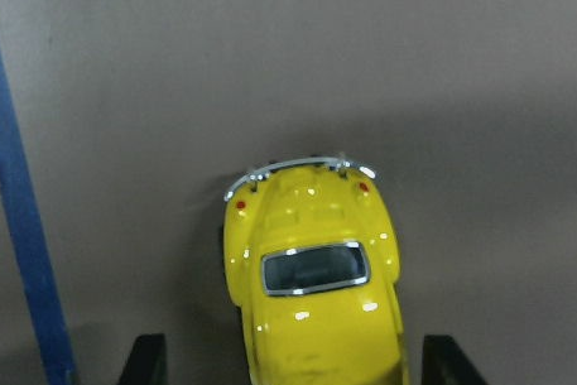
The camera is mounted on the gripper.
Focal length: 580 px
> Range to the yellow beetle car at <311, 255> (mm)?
145 mm
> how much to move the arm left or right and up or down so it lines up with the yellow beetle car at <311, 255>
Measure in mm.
Right by 4 mm / up by 34 mm
